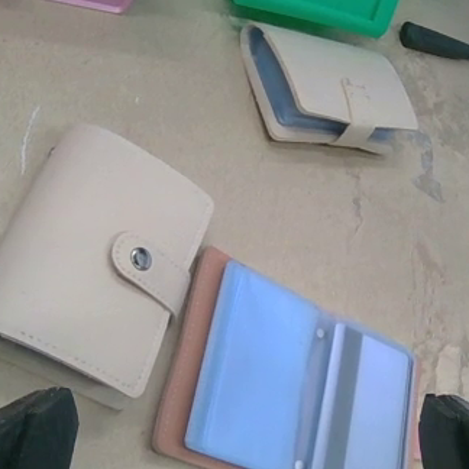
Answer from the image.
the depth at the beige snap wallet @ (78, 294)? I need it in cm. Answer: That's 24.2 centimeters.
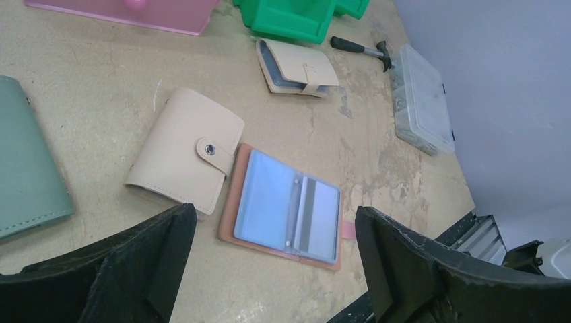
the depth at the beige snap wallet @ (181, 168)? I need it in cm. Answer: That's 24.1 centimeters.
